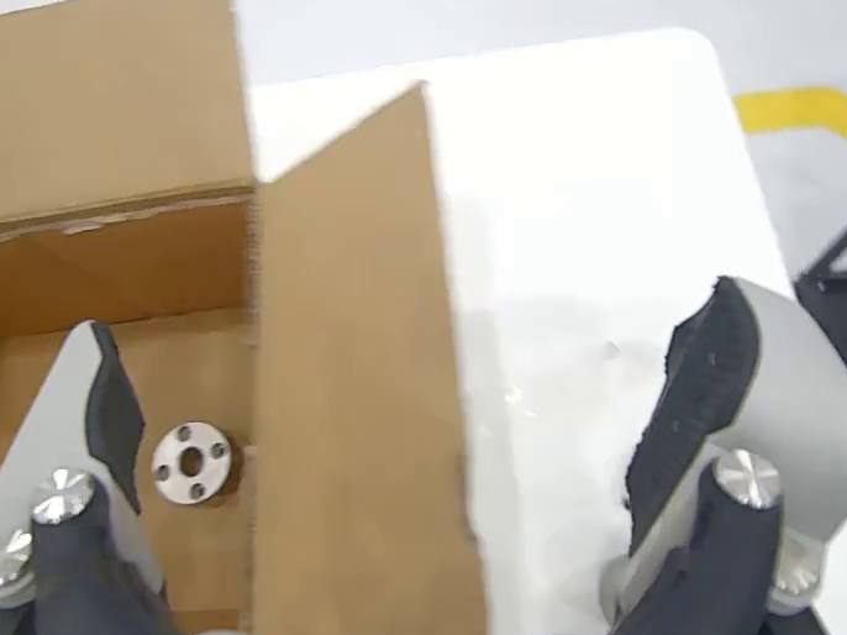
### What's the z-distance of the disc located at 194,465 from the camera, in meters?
From the lens, the disc located at 194,465 is about 0.416 meters away.

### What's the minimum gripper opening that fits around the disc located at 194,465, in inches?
The breadth of the disc located at 194,465 is about 2.3 inches.

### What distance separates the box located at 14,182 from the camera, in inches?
Relative to the camera, the box located at 14,182 sits at a depth of 13.1 inches.

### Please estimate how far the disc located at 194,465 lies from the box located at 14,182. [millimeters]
The Euclidean distance from the disc located at 194,465 to the box located at 14,182 measures 216 millimeters.

